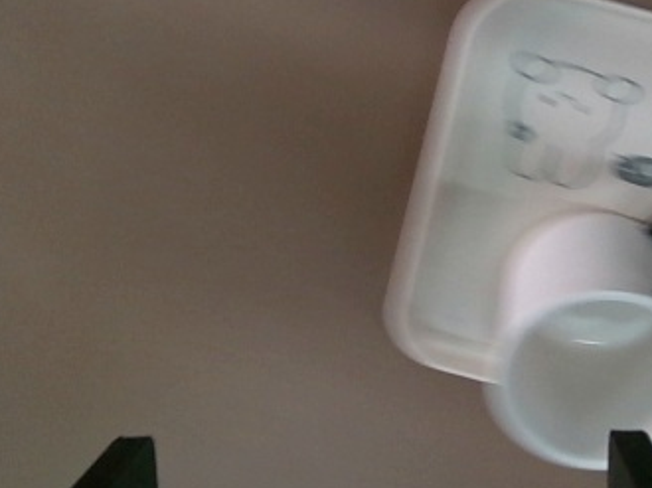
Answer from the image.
Operator: I need the distance between the fingertips and the cup at (601, 350).
Robot: around 277 millimetres
